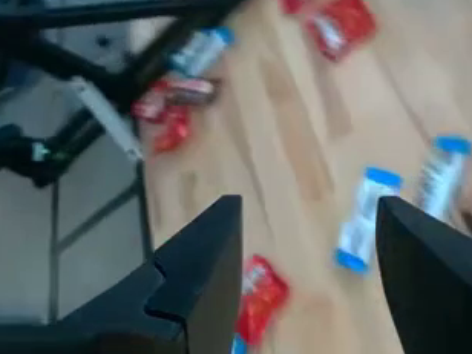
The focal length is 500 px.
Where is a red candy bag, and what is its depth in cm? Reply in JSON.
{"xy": [265, 287], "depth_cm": 49.0}
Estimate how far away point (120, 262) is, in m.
2.16
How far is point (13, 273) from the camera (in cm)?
279.0
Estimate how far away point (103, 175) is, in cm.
250.4
